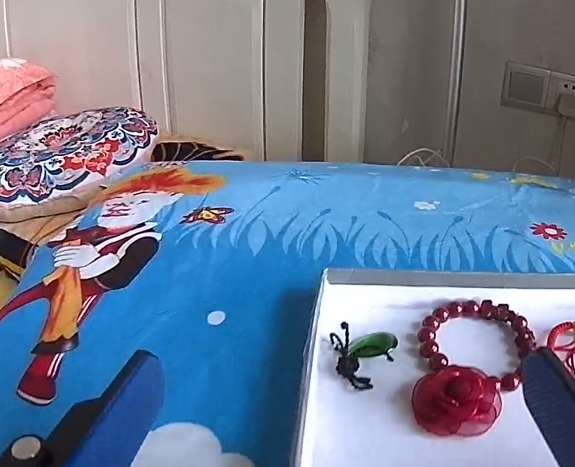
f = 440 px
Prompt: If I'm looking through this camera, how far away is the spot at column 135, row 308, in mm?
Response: 309 millimetres

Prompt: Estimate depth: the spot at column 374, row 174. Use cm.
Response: 48.1 centimetres

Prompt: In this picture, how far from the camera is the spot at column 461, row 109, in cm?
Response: 77.5 centimetres

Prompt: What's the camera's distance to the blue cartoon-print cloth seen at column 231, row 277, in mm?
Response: 338 millimetres

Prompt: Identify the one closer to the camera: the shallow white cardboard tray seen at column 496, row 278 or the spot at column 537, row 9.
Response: the shallow white cardboard tray seen at column 496, row 278

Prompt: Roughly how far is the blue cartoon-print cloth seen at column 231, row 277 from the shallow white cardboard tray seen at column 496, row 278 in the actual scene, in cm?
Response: 19.4 centimetres

